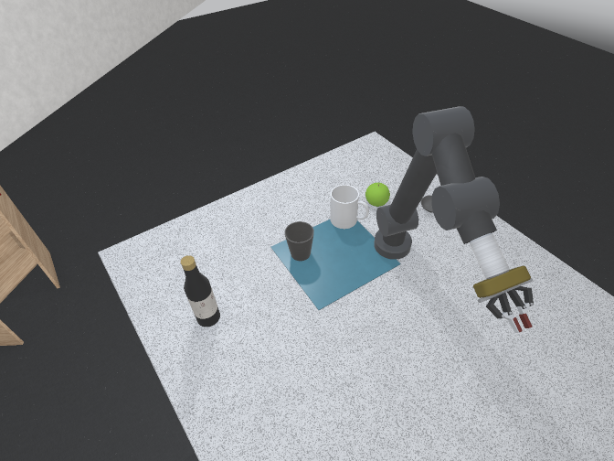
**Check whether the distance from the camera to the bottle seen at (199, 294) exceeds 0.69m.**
Yes.

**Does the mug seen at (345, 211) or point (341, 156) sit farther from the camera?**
point (341, 156)

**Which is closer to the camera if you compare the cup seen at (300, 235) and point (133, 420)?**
cup seen at (300, 235)

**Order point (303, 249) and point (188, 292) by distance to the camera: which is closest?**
point (188, 292)

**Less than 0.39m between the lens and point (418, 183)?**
No.

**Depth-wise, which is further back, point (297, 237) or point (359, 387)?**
point (297, 237)

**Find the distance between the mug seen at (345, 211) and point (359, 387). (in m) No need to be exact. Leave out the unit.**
0.5

